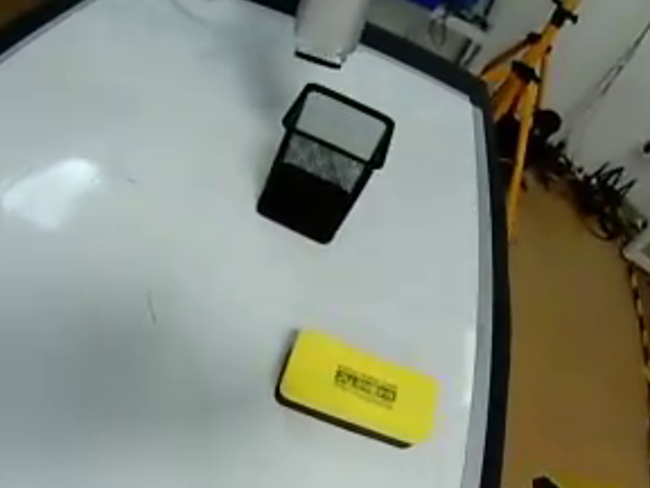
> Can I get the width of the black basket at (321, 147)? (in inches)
The breadth of the black basket at (321, 147) is about 2.7 inches.
